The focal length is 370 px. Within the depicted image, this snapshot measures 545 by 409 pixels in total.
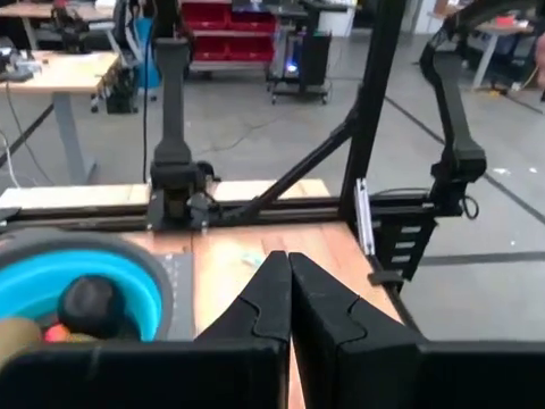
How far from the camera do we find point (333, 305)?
0.073 m

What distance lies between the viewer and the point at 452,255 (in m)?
2.113

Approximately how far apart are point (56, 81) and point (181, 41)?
1.420m

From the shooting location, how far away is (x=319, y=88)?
4.132 m

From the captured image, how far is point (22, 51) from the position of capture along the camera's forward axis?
2019 mm

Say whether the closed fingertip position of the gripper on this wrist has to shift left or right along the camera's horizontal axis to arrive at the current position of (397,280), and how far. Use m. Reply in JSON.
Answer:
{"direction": "right", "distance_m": 0.220}

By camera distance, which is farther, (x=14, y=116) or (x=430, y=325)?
(x=14, y=116)

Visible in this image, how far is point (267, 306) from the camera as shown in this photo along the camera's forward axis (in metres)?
0.071

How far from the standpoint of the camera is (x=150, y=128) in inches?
126.86

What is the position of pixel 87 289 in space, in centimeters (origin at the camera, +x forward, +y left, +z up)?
(32.2, 16.7, -7.6)

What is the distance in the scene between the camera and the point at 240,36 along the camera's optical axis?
4.454 m

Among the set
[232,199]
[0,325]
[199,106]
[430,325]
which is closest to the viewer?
[0,325]

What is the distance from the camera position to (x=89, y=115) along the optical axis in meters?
3.419

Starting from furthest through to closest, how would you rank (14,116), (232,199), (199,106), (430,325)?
1. (199,106)
2. (14,116)
3. (430,325)
4. (232,199)

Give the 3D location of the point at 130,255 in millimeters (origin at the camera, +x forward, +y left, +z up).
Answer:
(350, 139, -49)

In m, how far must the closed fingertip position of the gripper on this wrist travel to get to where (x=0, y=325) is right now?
0.308

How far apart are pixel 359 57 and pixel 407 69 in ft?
2.382

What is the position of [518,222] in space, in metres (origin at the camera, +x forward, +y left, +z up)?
(2.443, -1.592, -0.115)

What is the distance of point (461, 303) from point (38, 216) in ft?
5.952

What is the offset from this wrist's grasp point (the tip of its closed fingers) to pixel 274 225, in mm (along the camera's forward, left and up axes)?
(681, 2, -25)

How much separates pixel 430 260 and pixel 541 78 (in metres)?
1.583

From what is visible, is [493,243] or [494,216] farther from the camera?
[494,216]

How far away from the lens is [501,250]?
2176 millimetres

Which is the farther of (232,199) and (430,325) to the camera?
(430,325)

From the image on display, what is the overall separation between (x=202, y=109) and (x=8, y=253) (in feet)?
11.893

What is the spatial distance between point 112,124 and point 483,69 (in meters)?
4.589

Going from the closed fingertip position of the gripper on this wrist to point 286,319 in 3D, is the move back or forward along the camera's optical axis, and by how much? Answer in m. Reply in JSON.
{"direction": "back", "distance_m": 0.042}
